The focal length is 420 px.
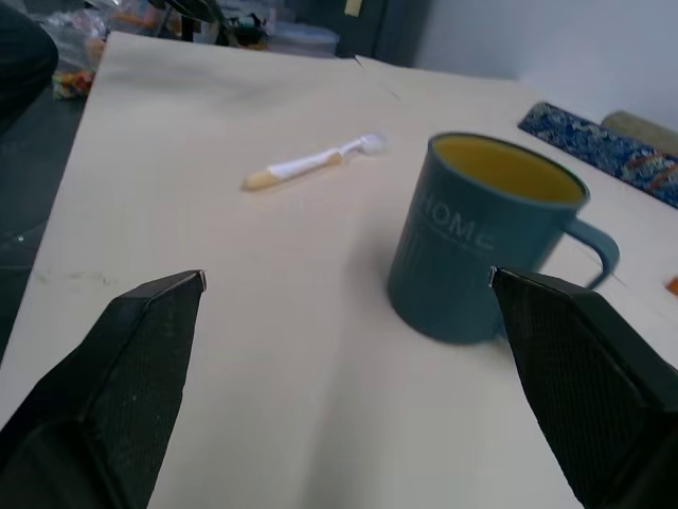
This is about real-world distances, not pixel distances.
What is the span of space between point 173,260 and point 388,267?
0.134 meters

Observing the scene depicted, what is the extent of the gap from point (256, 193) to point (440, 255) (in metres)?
0.166

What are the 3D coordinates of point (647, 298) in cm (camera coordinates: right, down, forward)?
(24.1, 3.5, 31.6)

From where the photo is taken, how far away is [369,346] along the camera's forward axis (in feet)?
0.721

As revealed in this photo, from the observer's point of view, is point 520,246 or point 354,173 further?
point 354,173

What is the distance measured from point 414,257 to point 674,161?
487mm

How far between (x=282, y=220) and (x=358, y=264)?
0.066 meters

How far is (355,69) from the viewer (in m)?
0.729

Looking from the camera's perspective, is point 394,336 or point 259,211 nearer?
point 394,336

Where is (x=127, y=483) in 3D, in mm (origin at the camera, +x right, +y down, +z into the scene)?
(-31, 34, 62)

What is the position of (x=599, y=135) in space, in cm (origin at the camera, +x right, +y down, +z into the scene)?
(36.4, -16.1, 56.6)

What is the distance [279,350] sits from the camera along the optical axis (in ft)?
0.678

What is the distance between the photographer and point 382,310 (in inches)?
9.62

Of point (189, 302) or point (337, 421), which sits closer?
point (189, 302)

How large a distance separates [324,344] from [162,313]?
146 mm

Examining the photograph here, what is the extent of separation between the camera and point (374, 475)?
6.52 inches

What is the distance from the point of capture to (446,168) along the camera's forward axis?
19.2 cm

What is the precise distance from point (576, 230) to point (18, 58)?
1003 millimetres

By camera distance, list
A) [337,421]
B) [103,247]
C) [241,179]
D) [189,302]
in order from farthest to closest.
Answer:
1. [241,179]
2. [103,247]
3. [337,421]
4. [189,302]

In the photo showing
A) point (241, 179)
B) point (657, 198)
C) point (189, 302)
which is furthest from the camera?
point (657, 198)

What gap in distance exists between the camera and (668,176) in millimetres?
504

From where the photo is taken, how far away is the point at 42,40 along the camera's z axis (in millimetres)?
843

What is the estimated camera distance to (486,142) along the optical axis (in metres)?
0.238
